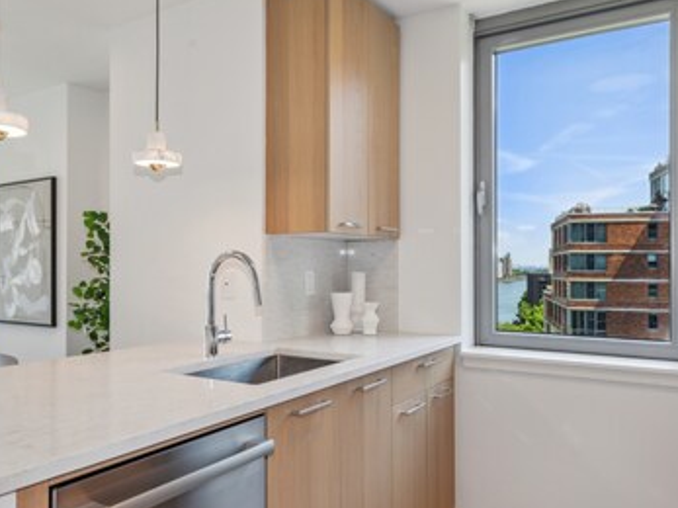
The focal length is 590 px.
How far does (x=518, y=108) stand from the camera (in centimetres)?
307

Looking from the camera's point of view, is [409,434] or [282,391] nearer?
[282,391]

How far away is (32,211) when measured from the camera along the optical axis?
14.1ft

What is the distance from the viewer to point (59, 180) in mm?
4176

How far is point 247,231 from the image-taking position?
102 inches

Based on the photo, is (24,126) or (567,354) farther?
(567,354)

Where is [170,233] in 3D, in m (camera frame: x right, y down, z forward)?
(-0.84, -0.10, 2.86)

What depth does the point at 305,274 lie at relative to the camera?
9.44 ft

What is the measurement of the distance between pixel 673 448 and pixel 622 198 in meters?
1.09

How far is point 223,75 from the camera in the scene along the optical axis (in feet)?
8.83

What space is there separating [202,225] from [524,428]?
1.76 metres

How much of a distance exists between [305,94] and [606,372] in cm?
174

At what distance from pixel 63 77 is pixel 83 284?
1459mm

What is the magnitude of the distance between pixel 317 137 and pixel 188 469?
1.56 metres

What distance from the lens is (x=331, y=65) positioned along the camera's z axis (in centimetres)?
247

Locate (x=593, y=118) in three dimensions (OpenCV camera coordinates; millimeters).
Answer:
(1179, -634, 2889)

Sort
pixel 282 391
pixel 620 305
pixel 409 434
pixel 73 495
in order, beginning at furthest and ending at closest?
pixel 620 305
pixel 409 434
pixel 282 391
pixel 73 495

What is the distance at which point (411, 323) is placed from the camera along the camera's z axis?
3054mm

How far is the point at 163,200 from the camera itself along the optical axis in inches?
114

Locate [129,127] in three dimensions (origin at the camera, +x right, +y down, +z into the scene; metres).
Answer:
(-1.09, -0.65, 3.00)

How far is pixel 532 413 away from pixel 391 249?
1044 millimetres

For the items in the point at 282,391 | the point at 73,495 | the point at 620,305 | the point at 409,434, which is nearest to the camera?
the point at 73,495

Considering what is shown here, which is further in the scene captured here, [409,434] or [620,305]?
[620,305]
